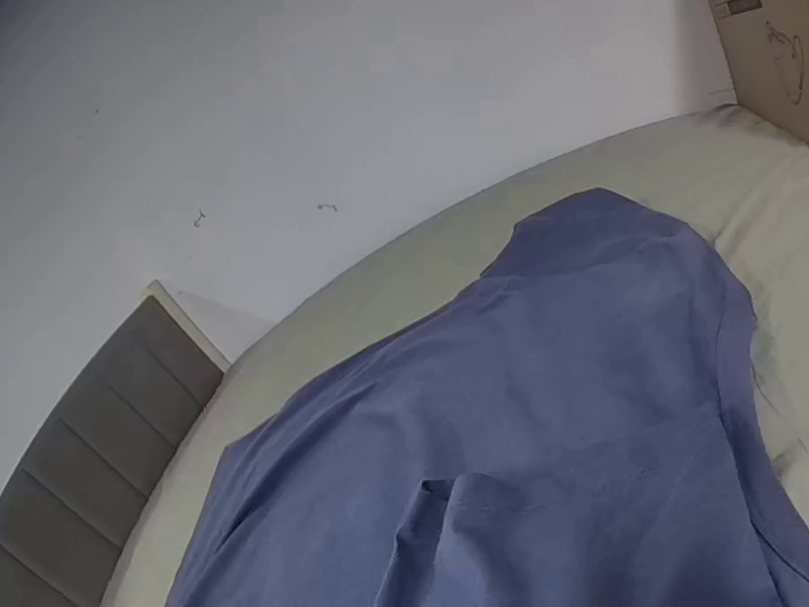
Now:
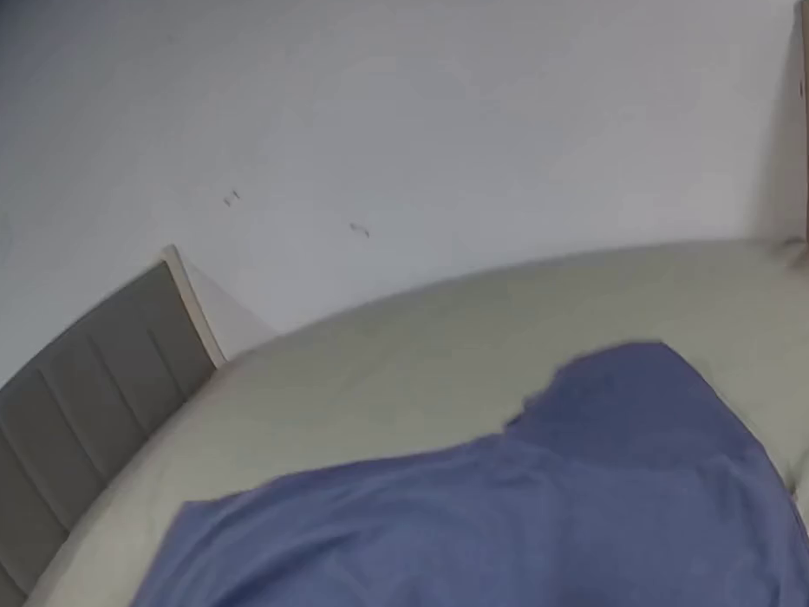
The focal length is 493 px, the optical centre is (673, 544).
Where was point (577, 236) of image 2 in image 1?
[524, 153]
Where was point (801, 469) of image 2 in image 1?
[721, 230]
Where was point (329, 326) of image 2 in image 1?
[320, 295]
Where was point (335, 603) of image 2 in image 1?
[362, 430]
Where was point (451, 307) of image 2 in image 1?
[425, 238]
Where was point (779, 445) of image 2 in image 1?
[703, 225]
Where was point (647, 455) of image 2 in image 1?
[593, 254]
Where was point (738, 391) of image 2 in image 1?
[670, 207]
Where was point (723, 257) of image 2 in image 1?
[659, 133]
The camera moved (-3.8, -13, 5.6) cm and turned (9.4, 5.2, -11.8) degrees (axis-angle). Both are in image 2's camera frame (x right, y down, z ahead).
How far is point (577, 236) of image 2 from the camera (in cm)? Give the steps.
Same point in image 1: (524, 153)
Lens distortion: too large to triangulate
Depth ~ 85.6 cm
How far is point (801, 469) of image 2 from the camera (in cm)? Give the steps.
Same point in image 1: (721, 230)
Lens distortion: too large to triangulate
Depth ~ 33.7 cm
